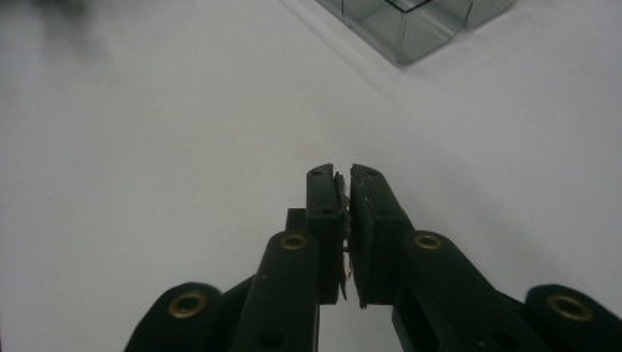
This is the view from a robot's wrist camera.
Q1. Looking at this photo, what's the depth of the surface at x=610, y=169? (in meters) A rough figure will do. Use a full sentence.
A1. From the lens, the surface at x=610, y=169 is about 0.17 meters away.

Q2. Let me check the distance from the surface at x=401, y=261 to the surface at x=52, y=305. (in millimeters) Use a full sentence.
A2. Going straight from the surface at x=401, y=261 to the surface at x=52, y=305 covers 183 millimeters.

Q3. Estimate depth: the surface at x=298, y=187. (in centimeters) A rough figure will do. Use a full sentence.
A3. Relative to the camera, the surface at x=298, y=187 sits at a depth of 18 centimeters.

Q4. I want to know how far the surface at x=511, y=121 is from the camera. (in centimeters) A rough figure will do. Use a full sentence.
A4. In camera coordinates, the surface at x=511, y=121 has a depth of 19 centimeters.

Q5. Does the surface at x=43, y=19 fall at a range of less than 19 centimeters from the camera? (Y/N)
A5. N.

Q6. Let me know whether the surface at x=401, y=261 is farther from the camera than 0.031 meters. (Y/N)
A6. Y.

